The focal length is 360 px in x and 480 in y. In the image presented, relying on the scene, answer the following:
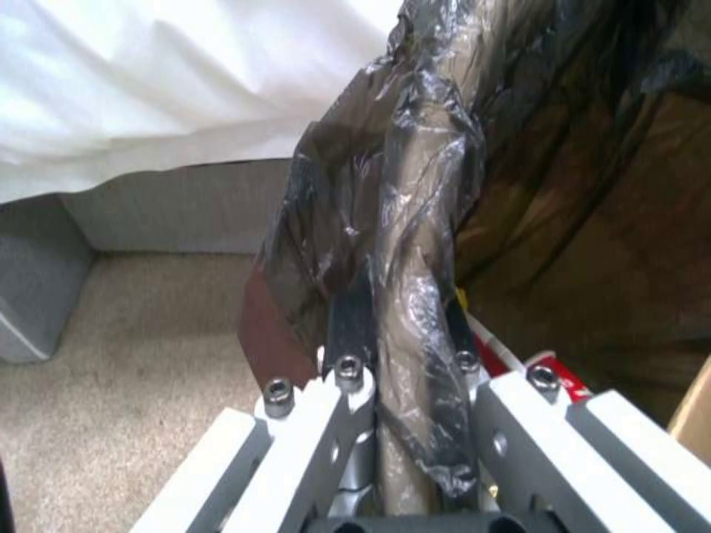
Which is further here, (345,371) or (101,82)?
(101,82)

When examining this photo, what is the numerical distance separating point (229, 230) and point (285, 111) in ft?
1.068

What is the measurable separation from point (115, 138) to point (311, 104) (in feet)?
0.488

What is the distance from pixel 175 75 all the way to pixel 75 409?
0.407 meters

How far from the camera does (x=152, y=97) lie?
9.75 inches

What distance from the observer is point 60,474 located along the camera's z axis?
433 mm

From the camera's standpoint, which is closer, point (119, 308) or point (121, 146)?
point (121, 146)

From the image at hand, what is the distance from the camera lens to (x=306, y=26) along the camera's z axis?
23.0 centimetres

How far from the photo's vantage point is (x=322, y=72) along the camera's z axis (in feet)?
0.799

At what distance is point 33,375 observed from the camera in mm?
486

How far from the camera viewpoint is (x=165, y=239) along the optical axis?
557mm

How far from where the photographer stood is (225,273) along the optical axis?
57.2 centimetres

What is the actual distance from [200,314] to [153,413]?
0.117m

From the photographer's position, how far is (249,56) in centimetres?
23.5

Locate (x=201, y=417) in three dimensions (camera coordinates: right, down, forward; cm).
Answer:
(-19.8, 14.4, 47.1)

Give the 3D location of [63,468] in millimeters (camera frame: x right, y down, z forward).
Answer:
(-353, 181, 436)

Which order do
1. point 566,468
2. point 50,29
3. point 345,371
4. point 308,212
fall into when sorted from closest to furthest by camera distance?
point 566,468, point 345,371, point 308,212, point 50,29

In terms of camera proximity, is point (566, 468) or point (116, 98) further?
point (116, 98)

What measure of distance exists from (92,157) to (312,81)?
19.8cm

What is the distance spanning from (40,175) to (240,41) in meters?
0.222

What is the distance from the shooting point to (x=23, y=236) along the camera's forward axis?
0.451m

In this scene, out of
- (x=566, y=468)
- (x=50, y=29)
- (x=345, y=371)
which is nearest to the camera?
(x=566, y=468)

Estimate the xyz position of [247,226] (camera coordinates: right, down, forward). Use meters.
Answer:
(-0.160, -0.049, 0.546)
